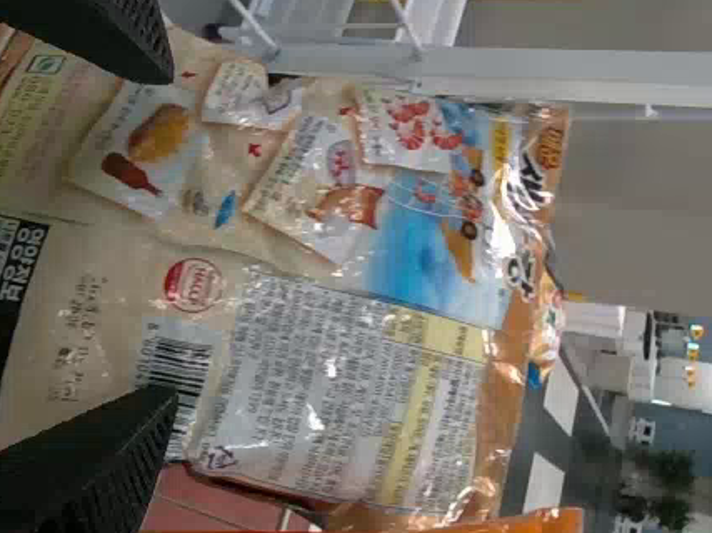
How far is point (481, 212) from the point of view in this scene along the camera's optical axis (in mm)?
196

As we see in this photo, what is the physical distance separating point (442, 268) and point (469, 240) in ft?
0.043

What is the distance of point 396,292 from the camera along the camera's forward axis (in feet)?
0.601

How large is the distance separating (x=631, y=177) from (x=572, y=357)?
5136 mm

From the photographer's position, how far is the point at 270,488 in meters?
0.174

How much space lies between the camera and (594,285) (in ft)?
6.612

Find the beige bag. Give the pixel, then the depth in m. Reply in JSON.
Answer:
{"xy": [339, 320], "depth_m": 0.180}

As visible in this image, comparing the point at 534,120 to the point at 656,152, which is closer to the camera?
the point at 534,120

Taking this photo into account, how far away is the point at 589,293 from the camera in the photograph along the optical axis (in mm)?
2089

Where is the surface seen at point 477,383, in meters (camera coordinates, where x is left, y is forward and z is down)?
(-0.035, 0.187, 0.034)

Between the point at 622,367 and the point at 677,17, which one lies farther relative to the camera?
the point at 622,367

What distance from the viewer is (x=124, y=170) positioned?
0.613 ft

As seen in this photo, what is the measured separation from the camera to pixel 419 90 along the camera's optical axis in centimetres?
27.6

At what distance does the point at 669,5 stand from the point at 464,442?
5.850ft

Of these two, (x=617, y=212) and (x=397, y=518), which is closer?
(x=397, y=518)

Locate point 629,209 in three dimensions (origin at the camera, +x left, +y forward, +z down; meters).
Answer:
(-0.638, 1.473, -0.134)

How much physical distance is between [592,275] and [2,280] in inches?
76.59

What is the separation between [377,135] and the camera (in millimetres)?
197
